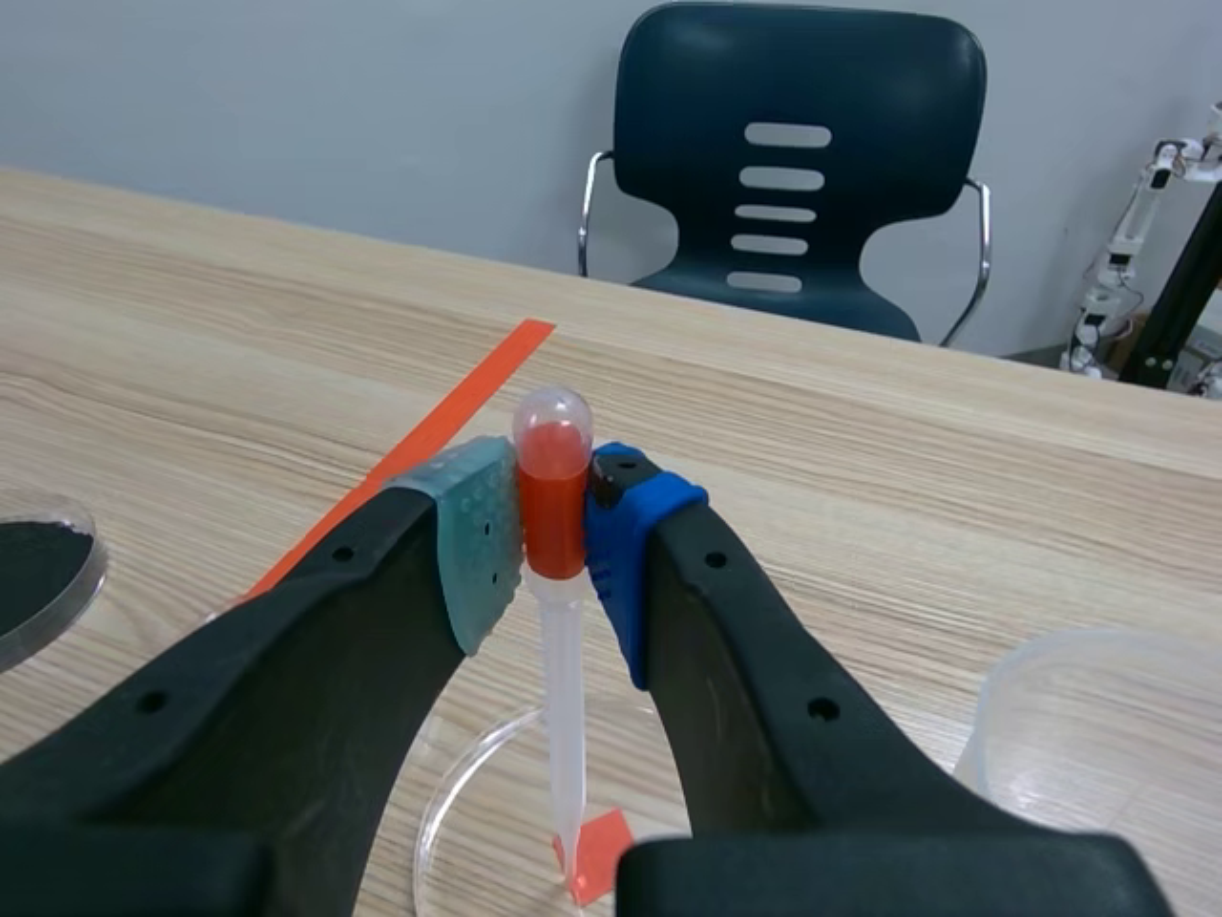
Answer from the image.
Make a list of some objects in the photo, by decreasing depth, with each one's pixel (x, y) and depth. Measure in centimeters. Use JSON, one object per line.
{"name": "dark blue chair", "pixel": [778, 140], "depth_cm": 96.6}
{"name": "orange paper strip", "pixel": [442, 425], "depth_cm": 35.3}
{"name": "small orange paper piece", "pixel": [602, 839], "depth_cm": 20.6}
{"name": "clear petri dish", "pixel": [484, 841], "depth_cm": 20.5}

